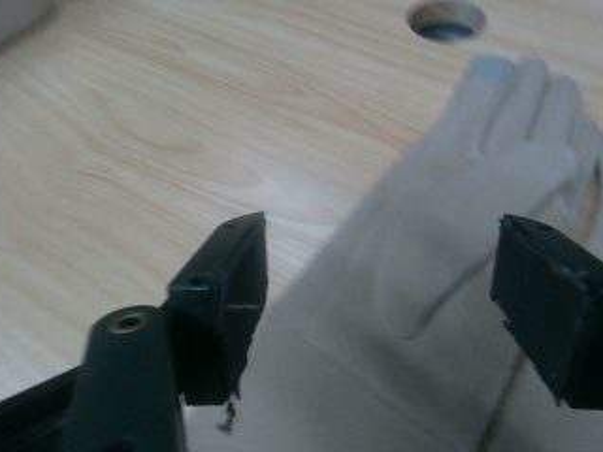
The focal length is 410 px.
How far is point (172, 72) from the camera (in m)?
0.26
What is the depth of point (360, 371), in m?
0.15
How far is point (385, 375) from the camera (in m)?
0.15
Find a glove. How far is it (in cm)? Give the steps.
Pixel: (383, 351)
Opposite edges: (338, 232), (513, 357)
Size in pixels = √((513 - 338)² + (357 - 232)²) = 215 px
True size ≈ 8.6 cm
Depth = focal length × true size / size in pixels = 410 × 8.6 / 215 = 16.4 cm
